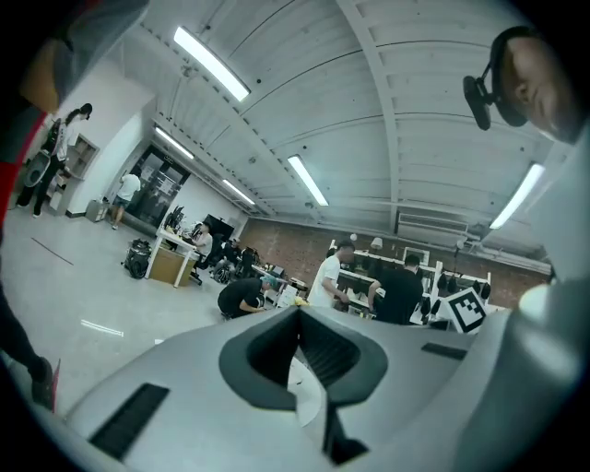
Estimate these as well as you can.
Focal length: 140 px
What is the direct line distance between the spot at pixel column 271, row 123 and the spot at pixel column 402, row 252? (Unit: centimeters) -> 317.6 cm
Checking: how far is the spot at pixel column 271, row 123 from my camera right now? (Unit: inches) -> 70.2 in
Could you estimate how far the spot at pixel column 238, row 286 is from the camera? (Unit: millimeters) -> 1714 mm
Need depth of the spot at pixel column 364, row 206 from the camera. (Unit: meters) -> 2.806 m
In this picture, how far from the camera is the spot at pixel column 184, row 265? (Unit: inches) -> 72.7 in
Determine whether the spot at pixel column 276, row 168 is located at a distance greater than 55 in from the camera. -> yep
